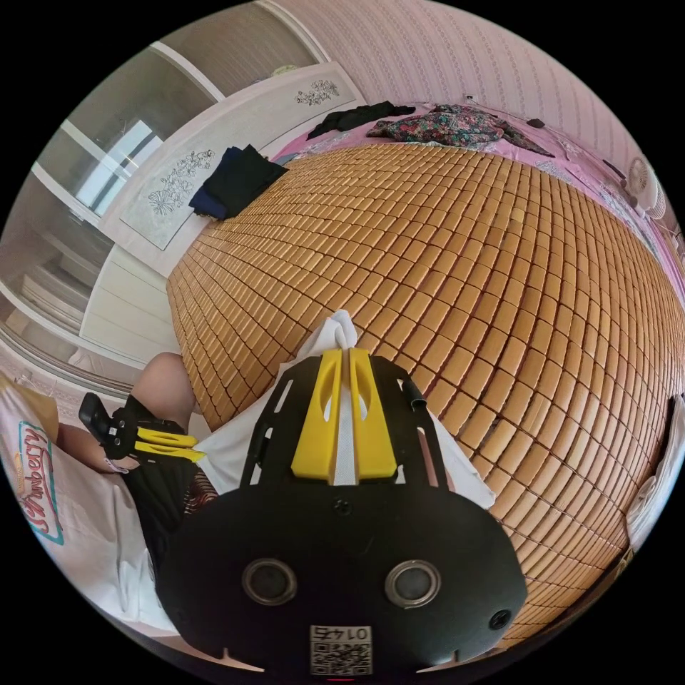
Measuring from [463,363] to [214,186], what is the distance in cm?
95.4

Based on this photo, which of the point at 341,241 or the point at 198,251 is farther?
the point at 198,251

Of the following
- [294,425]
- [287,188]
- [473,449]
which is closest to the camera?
[294,425]

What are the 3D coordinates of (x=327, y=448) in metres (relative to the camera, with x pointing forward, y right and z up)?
(0.065, -0.005, -0.035)

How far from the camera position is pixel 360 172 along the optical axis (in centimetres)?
38.6

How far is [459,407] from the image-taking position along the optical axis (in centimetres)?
16.7

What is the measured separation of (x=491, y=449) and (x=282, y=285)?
362 millimetres

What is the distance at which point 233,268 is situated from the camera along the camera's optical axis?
17.00 inches

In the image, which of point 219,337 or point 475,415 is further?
point 219,337

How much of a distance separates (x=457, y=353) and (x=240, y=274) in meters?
0.45

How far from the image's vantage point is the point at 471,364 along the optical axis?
0.577 ft

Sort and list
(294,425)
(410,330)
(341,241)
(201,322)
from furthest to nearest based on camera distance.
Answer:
1. (201,322)
2. (341,241)
3. (410,330)
4. (294,425)

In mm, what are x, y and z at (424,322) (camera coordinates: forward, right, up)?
(211, 95, 29)

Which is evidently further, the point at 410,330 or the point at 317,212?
the point at 317,212

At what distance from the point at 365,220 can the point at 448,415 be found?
0.32 metres

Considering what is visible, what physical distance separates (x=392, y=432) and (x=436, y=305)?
0.19m

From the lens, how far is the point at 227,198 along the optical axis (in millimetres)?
565

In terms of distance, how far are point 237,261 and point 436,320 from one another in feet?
1.53

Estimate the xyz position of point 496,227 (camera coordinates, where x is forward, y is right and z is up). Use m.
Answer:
(0.209, 0.230, 0.178)

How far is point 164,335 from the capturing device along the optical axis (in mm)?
1079

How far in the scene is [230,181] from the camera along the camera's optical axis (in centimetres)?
54.8

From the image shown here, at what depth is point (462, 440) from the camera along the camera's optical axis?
6.08 inches

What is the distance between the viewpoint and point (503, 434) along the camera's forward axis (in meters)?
0.14
